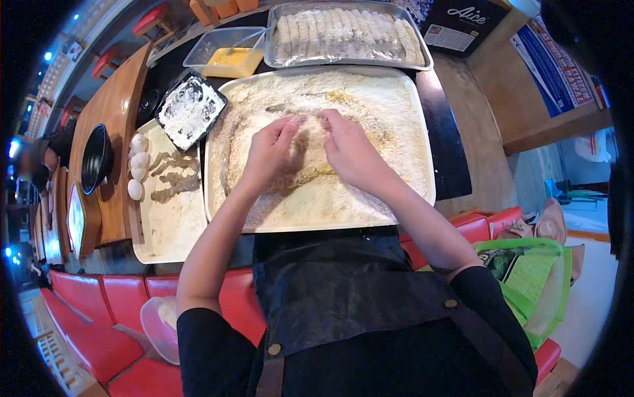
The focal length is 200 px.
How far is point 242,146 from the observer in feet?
1.127

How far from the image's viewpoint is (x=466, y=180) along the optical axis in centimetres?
32.4

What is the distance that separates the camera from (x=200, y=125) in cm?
33.1

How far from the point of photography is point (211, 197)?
0.348 m

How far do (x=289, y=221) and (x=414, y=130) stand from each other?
0.282 meters

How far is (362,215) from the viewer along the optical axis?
1.058 ft

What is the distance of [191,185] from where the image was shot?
343 mm

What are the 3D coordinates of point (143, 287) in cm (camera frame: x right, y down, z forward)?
(-75.7, 34.2, 60.1)

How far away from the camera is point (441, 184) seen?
323 mm

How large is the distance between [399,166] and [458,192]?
0.144 metres

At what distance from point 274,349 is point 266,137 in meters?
0.271

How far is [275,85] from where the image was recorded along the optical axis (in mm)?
331

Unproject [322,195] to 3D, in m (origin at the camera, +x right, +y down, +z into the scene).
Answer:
(0.013, -0.025, 0.336)

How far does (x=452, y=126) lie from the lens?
0.323m

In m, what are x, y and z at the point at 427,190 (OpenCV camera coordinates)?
(0.201, -0.035, 0.318)
